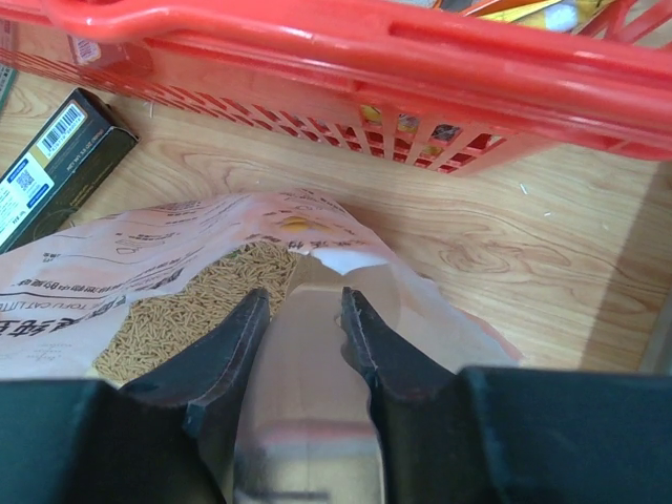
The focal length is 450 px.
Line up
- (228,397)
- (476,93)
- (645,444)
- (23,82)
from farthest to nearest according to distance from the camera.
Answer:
(23,82) → (476,93) → (228,397) → (645,444)

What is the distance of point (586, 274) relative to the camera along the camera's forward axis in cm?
30.2

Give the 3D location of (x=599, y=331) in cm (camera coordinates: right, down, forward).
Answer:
(16.8, 5.1, 30.0)

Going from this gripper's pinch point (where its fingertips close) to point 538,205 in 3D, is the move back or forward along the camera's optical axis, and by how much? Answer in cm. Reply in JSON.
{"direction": "forward", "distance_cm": 16.0}

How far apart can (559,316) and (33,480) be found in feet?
1.056

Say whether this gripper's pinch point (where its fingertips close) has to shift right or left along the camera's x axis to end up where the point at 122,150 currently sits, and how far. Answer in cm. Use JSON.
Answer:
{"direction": "left", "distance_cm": 15.1}

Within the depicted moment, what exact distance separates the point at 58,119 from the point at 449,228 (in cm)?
29.8

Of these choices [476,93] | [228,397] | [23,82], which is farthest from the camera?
[23,82]

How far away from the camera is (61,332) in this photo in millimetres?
133

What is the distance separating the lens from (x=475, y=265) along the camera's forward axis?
0.312 metres

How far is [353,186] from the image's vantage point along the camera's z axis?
0.326m

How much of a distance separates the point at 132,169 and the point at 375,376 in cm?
33.4

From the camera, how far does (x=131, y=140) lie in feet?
1.124

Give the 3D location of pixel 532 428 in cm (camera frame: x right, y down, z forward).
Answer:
(1.4, 1.3, 3.3)

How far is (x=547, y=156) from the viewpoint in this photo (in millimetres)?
308

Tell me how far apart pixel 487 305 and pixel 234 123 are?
226 millimetres

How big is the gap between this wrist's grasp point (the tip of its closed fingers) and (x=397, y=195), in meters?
0.192

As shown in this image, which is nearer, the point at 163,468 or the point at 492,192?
the point at 163,468

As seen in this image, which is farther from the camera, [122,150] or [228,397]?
[122,150]

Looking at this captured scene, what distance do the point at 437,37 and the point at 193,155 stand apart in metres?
0.292

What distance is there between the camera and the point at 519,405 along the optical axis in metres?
0.034

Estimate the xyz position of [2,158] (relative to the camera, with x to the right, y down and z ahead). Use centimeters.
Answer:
(-29.3, -8.3, 37.2)

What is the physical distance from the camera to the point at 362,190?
1.068ft

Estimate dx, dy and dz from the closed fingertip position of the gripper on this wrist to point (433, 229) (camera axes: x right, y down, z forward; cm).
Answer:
(8.4, -3.3, 16.9)

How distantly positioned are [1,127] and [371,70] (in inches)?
16.43

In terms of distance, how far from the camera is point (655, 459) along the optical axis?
0.105ft

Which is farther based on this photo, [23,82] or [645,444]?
[23,82]
